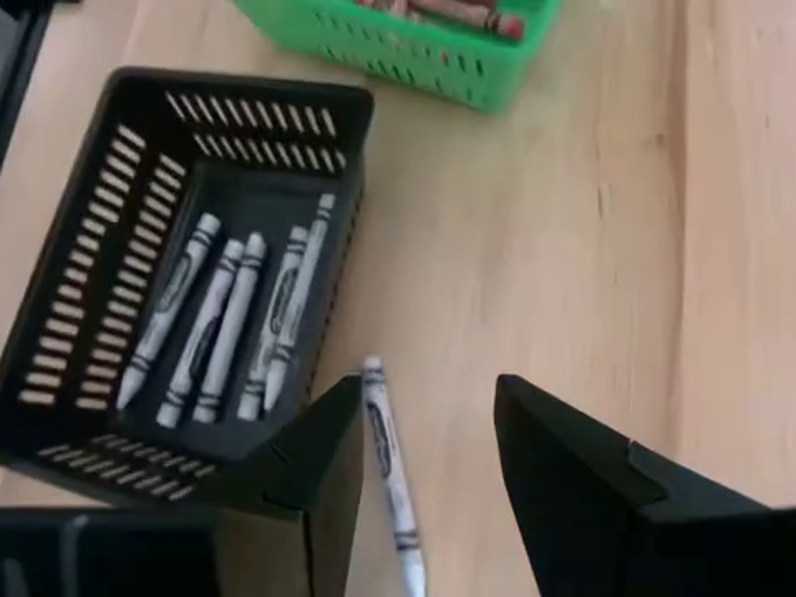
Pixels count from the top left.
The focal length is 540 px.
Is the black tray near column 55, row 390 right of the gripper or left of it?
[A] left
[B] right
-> [A] left
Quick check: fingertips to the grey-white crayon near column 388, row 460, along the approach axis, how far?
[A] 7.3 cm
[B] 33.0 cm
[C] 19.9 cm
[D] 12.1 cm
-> [A] 7.3 cm
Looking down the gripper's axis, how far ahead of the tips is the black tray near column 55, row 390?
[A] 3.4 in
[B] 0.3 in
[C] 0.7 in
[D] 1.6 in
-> [A] 3.4 in
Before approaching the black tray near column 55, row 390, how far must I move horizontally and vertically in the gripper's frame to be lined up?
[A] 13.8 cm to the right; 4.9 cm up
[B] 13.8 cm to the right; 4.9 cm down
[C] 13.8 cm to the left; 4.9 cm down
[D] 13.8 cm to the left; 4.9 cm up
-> [C] 13.8 cm to the left; 4.9 cm down
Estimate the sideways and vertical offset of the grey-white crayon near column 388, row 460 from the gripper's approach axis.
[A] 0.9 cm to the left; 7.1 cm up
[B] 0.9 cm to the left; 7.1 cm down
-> [B] 0.9 cm to the left; 7.1 cm down
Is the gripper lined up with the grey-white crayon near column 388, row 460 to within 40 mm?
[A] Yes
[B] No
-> [B] No
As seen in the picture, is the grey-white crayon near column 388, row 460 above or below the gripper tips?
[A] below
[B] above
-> [A] below
